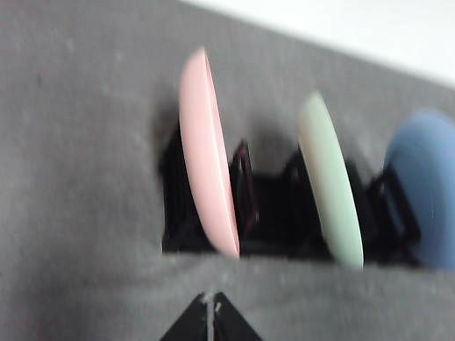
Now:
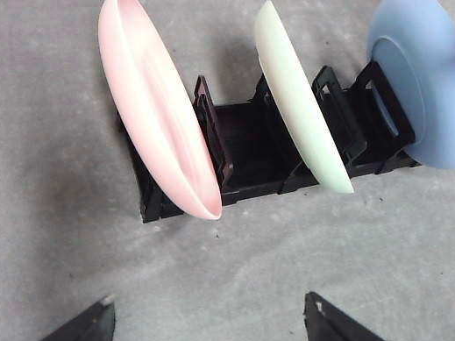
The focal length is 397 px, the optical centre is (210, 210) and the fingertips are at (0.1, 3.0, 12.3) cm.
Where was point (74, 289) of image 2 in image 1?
[84, 295]
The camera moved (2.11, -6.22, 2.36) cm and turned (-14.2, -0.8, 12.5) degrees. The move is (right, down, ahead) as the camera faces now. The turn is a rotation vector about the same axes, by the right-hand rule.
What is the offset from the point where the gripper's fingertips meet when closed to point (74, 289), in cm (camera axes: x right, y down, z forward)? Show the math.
In image 1: (84, 295)
Lens distortion: small
Corrected for the turn = (84, 295) rotated by (14.2, 0.8, -12.5) degrees = (104, 220)
Parallax in y = 220 - 289 = -69 px
Pixels from centre = 220 - 210 = 10 px
Depth = (focal length * move down - pixels from centre * move ahead) / parallax = (397 * (-6.22) - 10 * 2.36) / (-69) = (-2469.34 - 23.6) / (-69) = -2492.94 / (-69) = 36.1 cm
Right of the camera = (x - centre x) * depth / focal length = (74 - 210) * 36.1 / 397 = -12.4 cm
Down from the camera = (y - centre y) * depth / focal length = (289 - 210) * 36.1 / 397 = 7.2 cm
Offset = (right, down, depth) - fingertips = (-12.4, 7.2, 36.1) - (0.1, 3.0, 12.3) = (-12.5, 4.2, 23.8) cm
Would closing now pinch that exact spot? no
